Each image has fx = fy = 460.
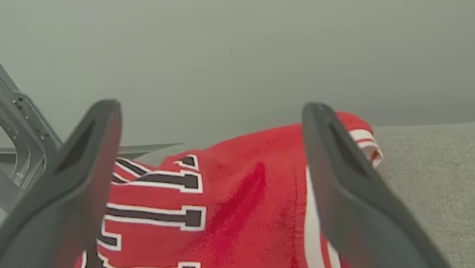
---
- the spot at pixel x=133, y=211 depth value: 22.2 centimeters
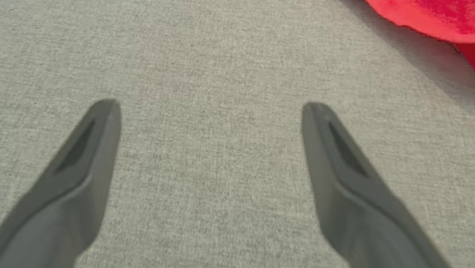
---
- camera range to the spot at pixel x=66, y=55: 23.8 centimeters
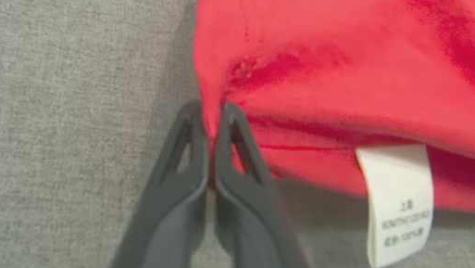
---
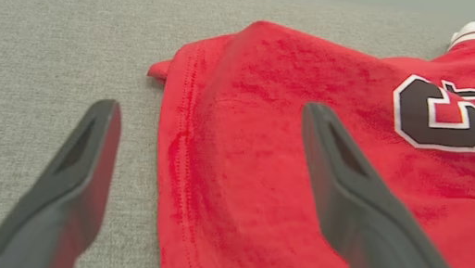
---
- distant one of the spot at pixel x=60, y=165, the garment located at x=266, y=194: the garment located at x=266, y=194
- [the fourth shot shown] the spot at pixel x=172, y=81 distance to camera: 27.0 centimeters
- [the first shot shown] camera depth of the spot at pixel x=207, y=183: 23.1 centimeters
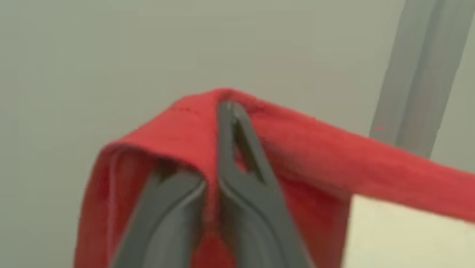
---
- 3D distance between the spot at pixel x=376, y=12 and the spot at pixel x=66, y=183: 31.3 centimeters
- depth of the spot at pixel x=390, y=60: 41.4 centimeters
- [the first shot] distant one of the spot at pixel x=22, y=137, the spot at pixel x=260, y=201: the spot at pixel x=22, y=137
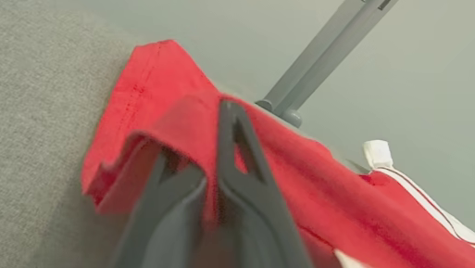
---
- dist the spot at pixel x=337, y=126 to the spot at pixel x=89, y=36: 59.7 centimeters
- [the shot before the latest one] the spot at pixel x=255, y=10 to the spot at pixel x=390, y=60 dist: 13.2 centimeters
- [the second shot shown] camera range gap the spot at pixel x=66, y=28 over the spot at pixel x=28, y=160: 6.3 centimeters
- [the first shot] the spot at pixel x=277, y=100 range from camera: 71.6 centimeters
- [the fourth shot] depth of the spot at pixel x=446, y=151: 25.3 centimeters
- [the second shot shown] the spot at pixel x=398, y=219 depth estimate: 7.7 centimeters
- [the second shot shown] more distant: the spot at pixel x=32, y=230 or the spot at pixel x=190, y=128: the spot at pixel x=190, y=128
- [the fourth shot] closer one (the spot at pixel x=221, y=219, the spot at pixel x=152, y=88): the spot at pixel x=221, y=219
